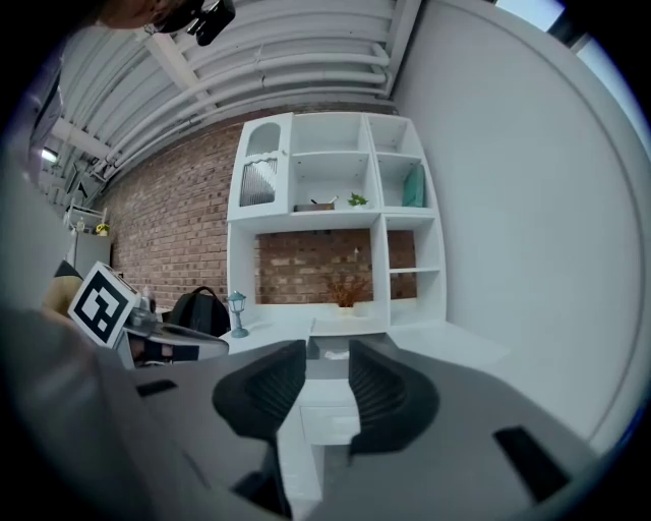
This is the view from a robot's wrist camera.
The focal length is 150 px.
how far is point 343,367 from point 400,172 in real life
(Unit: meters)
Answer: 0.973
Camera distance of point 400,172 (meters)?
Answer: 0.768
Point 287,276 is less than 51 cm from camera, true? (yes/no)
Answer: no
